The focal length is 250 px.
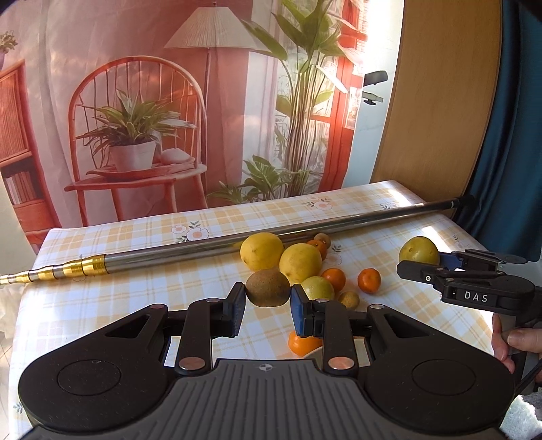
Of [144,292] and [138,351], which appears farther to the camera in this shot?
[144,292]

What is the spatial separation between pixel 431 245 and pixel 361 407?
0.235 m

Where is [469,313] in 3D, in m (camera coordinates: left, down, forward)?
(-0.338, 0.141, 0.302)

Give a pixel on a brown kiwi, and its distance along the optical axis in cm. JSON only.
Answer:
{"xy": [268, 288], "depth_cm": 14.3}

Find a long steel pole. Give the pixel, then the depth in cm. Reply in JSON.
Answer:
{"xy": [210, 246], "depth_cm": 37.1}

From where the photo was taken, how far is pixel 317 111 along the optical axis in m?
0.722

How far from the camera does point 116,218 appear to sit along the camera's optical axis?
0.731 meters

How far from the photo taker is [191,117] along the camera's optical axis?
2.080ft

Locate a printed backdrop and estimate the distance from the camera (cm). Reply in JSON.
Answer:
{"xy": [169, 102], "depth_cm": 58.4}

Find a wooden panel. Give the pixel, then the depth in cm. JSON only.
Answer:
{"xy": [440, 102], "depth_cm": 52.1}

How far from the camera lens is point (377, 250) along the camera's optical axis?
1.380 feet

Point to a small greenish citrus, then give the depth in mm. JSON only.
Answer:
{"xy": [317, 288], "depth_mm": 295}

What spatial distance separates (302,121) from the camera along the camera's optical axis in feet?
2.397

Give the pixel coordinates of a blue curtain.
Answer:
(515, 135)

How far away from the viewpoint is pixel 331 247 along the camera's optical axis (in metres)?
0.422

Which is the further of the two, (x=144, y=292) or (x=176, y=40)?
(x=176, y=40)

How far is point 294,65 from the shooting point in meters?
0.616

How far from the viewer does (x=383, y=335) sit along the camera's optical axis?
71 millimetres

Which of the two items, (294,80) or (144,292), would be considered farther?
(294,80)

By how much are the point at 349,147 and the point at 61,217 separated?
1.021m

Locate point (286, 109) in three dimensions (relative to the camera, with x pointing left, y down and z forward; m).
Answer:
(-0.060, -0.354, 0.696)

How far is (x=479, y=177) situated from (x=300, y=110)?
0.607m

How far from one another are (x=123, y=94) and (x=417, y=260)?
72.0cm
